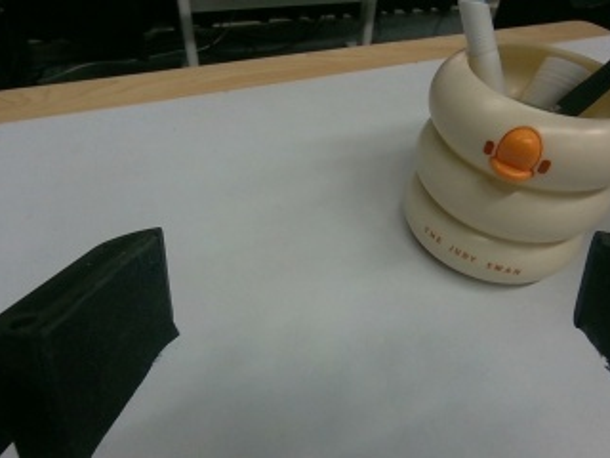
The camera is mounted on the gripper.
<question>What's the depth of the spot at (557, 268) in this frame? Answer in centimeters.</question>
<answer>21cm</answer>
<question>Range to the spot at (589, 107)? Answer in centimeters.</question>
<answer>21cm</answer>
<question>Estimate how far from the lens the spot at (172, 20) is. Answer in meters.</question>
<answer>1.81m</answer>
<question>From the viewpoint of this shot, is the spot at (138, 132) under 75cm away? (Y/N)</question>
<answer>Y</answer>
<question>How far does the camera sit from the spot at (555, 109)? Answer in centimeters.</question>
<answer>20cm</answer>
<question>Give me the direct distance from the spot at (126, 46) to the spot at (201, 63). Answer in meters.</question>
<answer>0.28m</answer>
